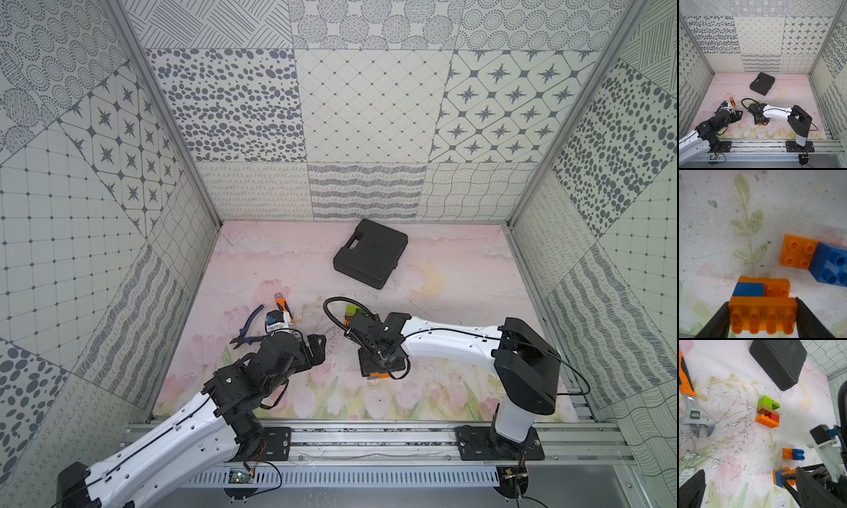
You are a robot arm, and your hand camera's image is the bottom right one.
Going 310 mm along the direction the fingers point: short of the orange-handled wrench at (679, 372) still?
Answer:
No
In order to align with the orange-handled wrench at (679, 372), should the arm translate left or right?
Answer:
Left
